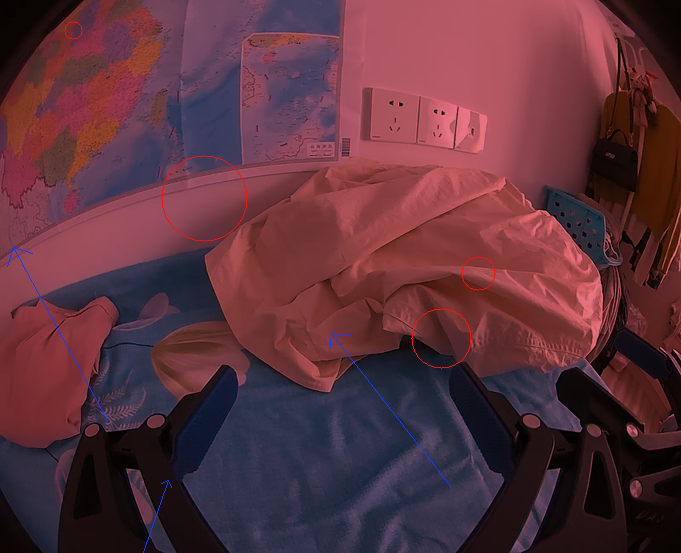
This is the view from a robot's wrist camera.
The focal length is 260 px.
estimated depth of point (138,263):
11.3 inches.
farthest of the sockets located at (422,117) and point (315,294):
The sockets located at (422,117).
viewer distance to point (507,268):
8.6 inches.
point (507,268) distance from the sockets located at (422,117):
10.1 inches.
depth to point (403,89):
11.1 inches.
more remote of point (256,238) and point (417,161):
Point (417,161).
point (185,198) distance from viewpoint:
10.9 inches.
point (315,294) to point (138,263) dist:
10.5 inches.
